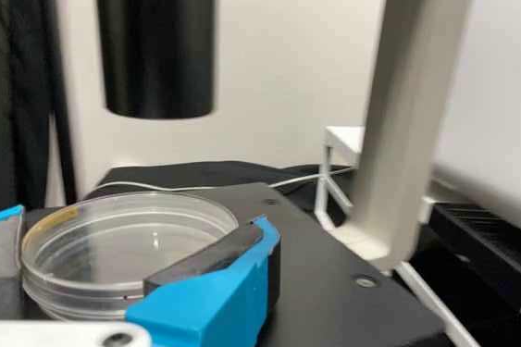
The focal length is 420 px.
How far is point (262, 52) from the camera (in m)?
0.81
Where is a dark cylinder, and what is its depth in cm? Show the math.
Pixel: (155, 11)
Edge pixels: (101, 44), (213, 44)
Span in pixels = 213 - 101 = 112 px
Physical span ≈ 3.9 cm
Depth = focal length × physical span / span in pixels = 420 × 3.9 / 112 = 14.6 cm
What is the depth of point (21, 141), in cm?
79.6
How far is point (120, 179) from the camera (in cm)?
74.9
